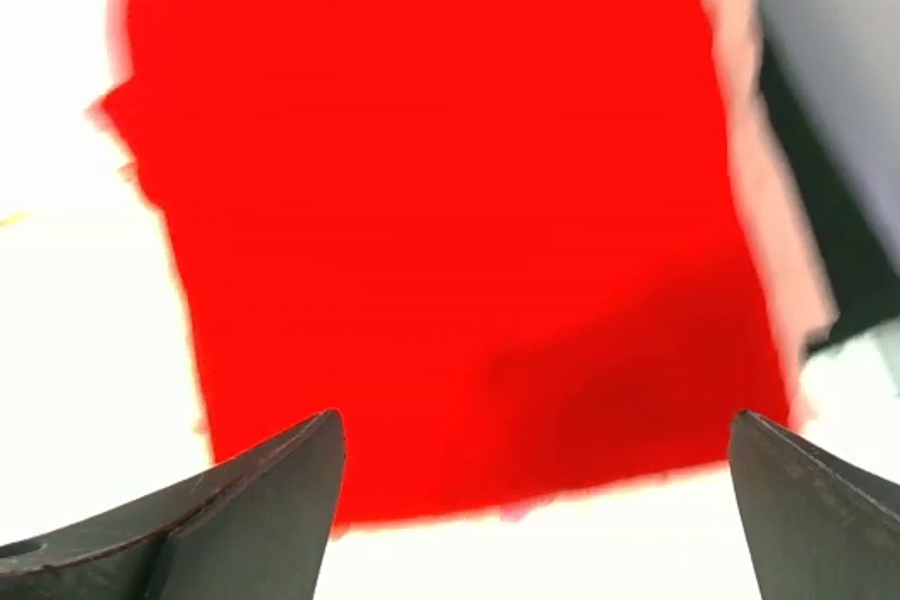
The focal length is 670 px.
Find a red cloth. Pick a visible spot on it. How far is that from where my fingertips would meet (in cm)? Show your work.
Where the fingertips would meet: at (534, 430), depth: about 14.9 cm
Red cloth: at (431, 153), depth: about 24.1 cm
Forward = object depth - fingertip depth = 24.1 - 14.9 = 9.2 cm
Right of the fingertips: about -3.8 cm
Down from the fingertips: about -8.9 cm
Total distance = sqrt(forward^2 + right^2 + down^2) = sqrt(9.2^2 + (-3.8)^2 + (-8.9)^2) = 13.4 cm
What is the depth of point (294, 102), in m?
0.25
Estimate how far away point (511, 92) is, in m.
0.24
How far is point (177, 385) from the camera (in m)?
0.34
